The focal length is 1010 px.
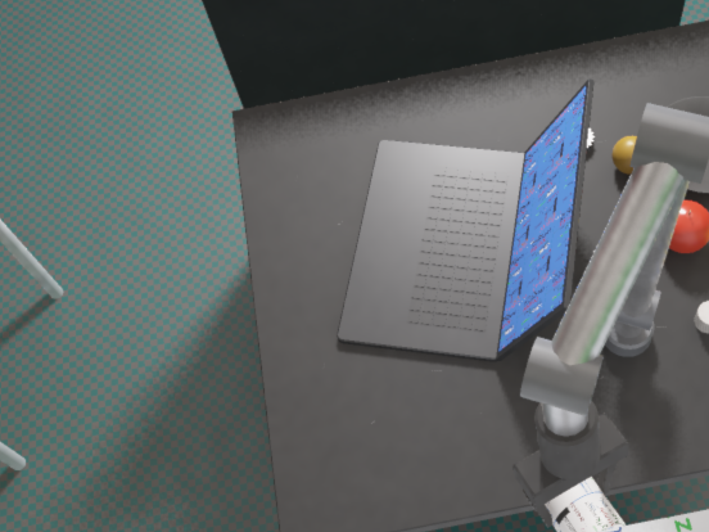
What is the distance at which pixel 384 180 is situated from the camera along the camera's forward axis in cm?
154.6

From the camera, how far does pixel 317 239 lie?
5.011 feet

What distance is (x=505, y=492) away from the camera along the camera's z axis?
1.313m

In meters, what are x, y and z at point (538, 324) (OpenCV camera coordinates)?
(0.233, 0.074, 1.266)

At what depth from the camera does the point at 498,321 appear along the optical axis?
141.3cm

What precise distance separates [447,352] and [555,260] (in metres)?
0.221

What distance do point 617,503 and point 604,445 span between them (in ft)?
3.251

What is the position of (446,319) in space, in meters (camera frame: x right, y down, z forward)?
(0.130, 0.075, 1.426)

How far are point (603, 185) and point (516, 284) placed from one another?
0.782 feet

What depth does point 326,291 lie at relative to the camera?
148.5 cm

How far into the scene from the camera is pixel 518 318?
1346mm

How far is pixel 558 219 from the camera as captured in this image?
1.307 m

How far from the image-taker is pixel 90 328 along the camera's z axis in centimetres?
219.9

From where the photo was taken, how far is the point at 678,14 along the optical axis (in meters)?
1.825

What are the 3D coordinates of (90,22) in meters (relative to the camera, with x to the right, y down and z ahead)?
(-0.662, -0.612, 2.604)
